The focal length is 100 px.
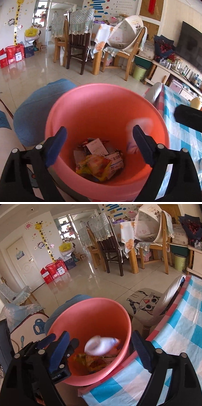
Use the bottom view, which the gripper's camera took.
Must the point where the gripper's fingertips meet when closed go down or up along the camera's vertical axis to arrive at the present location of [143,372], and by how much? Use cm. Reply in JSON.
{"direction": "down", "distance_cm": 8.9}

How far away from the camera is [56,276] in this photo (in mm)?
2541

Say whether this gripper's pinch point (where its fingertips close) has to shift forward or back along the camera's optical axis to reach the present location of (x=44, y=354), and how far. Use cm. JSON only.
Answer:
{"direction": "back", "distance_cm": 6.4}

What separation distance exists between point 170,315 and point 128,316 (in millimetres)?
129

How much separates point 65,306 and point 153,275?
1260mm

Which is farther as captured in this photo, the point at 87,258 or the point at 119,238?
the point at 87,258

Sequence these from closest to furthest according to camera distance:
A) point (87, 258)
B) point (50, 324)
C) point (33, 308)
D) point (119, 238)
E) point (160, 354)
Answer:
point (160, 354) < point (50, 324) < point (33, 308) < point (119, 238) < point (87, 258)

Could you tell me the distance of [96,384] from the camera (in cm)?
14.3

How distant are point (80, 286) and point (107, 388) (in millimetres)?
1559

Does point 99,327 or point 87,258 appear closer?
point 99,327

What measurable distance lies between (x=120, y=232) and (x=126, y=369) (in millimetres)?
1258

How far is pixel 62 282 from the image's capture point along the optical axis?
6.869 feet

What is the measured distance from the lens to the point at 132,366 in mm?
149

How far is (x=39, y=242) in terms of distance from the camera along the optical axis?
2.021 meters

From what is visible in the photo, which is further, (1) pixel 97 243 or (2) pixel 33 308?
(1) pixel 97 243

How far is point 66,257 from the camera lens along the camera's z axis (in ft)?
8.520

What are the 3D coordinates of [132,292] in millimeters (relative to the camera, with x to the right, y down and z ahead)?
(347, -135, 1026)

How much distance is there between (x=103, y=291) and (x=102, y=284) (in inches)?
7.27

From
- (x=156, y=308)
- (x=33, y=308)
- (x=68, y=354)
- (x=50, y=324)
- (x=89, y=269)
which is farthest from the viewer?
(x=89, y=269)

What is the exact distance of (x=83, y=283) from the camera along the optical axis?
162.2cm

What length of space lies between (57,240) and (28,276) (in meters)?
1.497

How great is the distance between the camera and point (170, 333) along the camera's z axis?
0.554 feet

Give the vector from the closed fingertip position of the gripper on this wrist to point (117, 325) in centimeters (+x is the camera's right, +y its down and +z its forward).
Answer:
(4.2, 1.5, 12.5)

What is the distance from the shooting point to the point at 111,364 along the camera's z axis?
12.8 cm

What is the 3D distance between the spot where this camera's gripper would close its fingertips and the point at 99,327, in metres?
0.183

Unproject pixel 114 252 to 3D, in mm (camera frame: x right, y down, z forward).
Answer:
(206, -790, 1284)

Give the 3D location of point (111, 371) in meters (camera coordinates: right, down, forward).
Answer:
(0.022, 0.132, 0.156)
